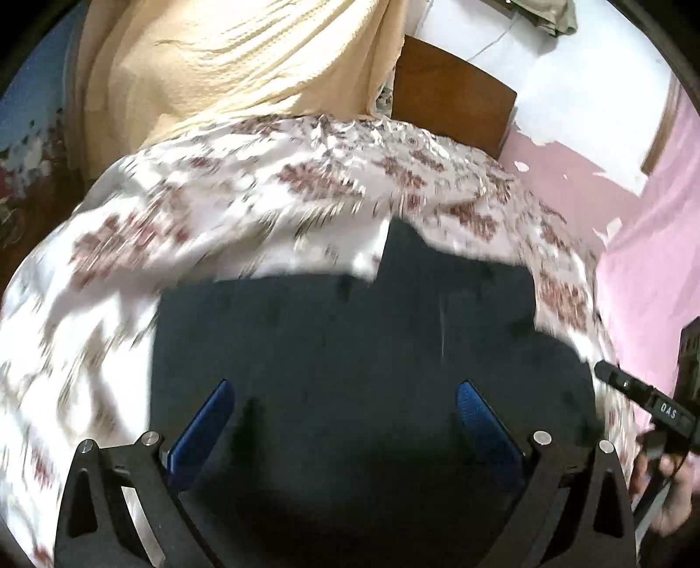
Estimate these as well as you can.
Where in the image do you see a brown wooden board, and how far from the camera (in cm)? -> (451, 105), 101 cm
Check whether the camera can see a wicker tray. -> Nope.
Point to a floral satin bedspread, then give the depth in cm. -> (245, 210), 29 cm
